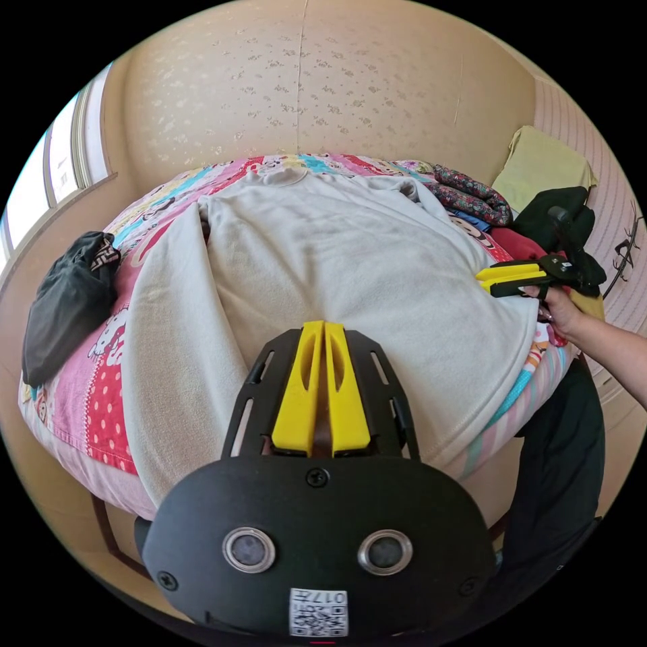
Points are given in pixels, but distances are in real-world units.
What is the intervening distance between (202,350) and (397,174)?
3.854ft

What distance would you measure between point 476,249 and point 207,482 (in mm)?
453

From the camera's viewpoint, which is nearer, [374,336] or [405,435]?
[405,435]

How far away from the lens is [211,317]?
0.132 meters

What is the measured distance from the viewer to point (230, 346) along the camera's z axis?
0.397ft

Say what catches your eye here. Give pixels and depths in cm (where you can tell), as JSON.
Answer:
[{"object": "beige long sleeve", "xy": [350, 269], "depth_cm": 20.0}, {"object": "bed", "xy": [87, 378]}, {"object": "black garment", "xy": [64, 302]}]

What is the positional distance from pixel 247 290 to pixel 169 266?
11.8cm

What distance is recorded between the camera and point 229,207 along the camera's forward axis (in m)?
0.236

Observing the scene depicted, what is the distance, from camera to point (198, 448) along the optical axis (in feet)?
0.307

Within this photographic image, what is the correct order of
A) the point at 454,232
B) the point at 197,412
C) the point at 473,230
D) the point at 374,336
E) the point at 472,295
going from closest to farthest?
the point at 197,412 < the point at 374,336 < the point at 472,295 < the point at 454,232 < the point at 473,230

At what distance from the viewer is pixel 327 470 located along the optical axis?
0.048m

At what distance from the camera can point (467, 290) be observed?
0.197 metres

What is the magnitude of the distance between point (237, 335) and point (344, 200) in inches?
14.76

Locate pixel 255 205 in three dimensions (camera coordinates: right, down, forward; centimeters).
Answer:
(-13.6, -23.6, 30.2)

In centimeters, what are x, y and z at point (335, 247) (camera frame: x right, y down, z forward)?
(1.1, -10.3, 22.4)

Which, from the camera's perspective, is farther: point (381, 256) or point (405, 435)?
point (381, 256)

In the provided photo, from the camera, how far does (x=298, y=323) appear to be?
15.4 centimetres

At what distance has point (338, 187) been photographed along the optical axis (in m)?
0.408
